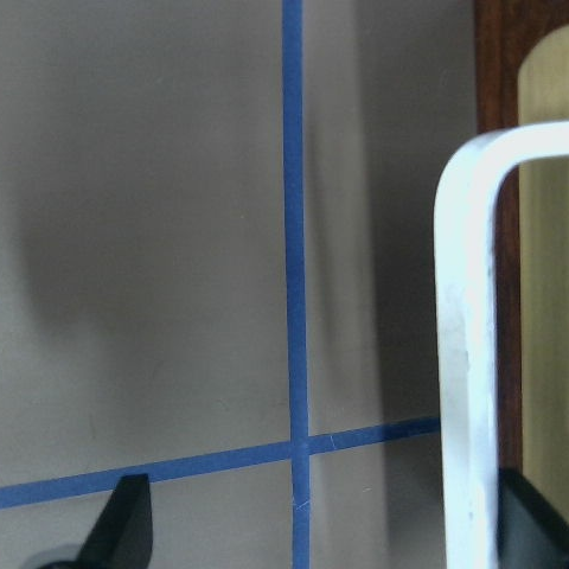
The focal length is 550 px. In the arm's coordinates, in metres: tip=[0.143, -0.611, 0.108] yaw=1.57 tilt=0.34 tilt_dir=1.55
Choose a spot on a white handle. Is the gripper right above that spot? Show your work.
White handle: pixel (474, 172)
Going straight down, the gripper lands at: (219, 378)
Gap right in the picture ~ 0.034 m
Gap up in the picture ~ 0.087 m
Picture right, in the arm's axes = (cos(yaw), sin(yaw)) = (cos(1.57), sin(1.57)) = (0.001, 1.000)
Picture up, in the arm's axes = (-sin(yaw), cos(yaw)) = (-1.000, 0.001)
Move = gap right * picture right + gap up * picture up = 0.034 * (0.001, 1.000) + 0.087 * (-1.000, 0.001) = (-0.087, 0.034) m
New position = tip + move = (0.143, -0.611) + (-0.087, 0.034) = (0.056, -0.577) m
Length of the move = sqrt((-0.087)**2 + 0.034**2) = 0.093 m
Lined up (within 0.02 m)? 0.093 >= 0.02, so no
